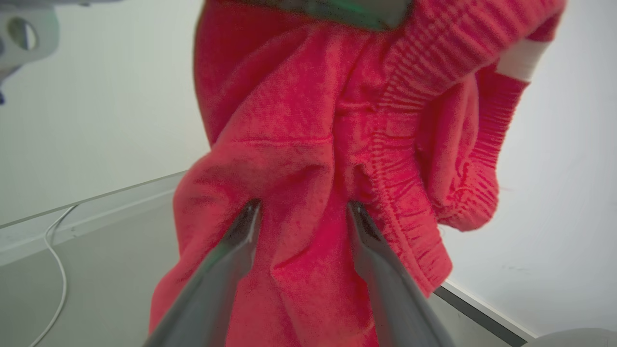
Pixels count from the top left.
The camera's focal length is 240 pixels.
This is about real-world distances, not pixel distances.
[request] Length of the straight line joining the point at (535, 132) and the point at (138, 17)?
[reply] 0.817 metres
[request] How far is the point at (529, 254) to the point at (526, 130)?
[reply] 0.290 metres
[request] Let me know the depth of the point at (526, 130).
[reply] 0.463 metres
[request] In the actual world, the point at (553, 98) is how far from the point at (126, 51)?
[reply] 0.829 metres
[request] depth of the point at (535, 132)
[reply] 0.453 metres
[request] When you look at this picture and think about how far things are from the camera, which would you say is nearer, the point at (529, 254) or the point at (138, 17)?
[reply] the point at (138, 17)
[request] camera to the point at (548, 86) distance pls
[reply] 0.417 metres
